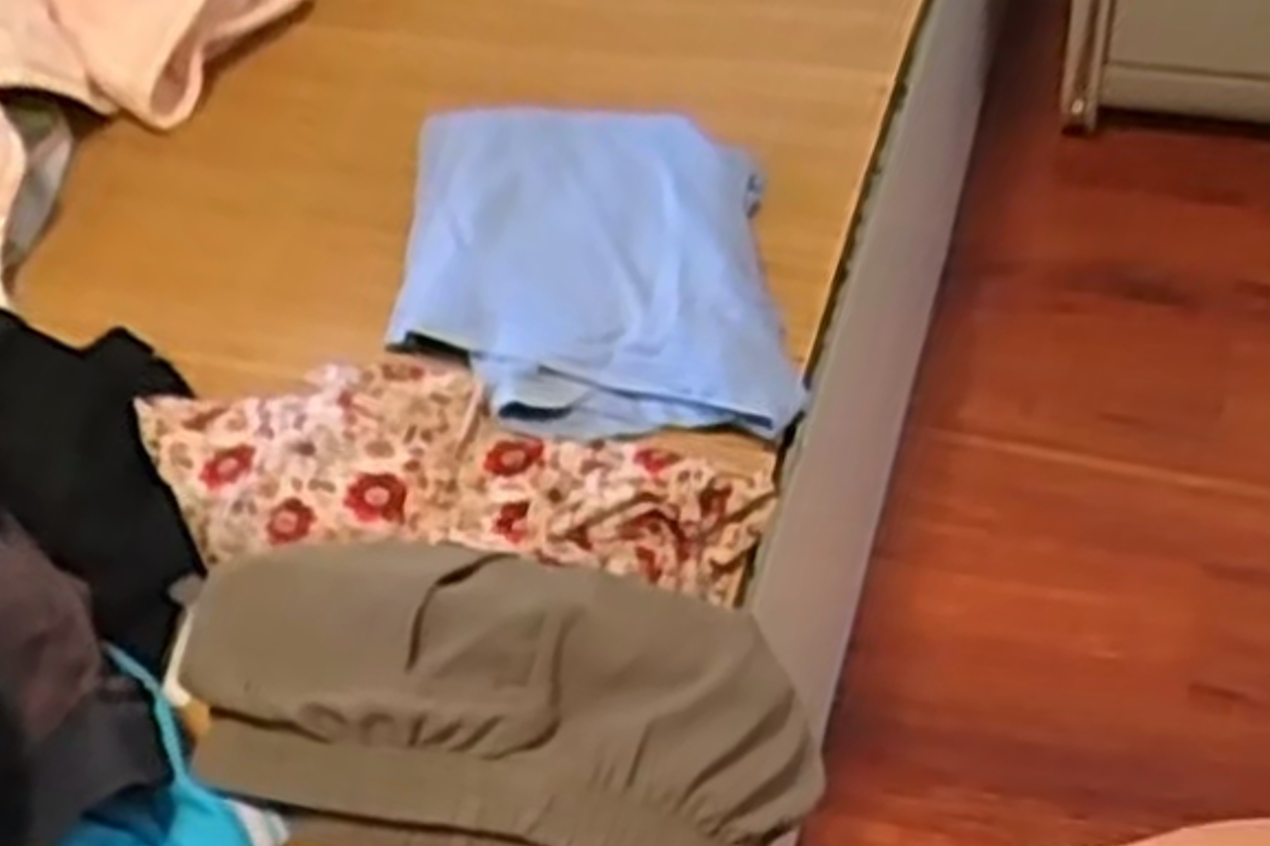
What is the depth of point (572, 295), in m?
0.98
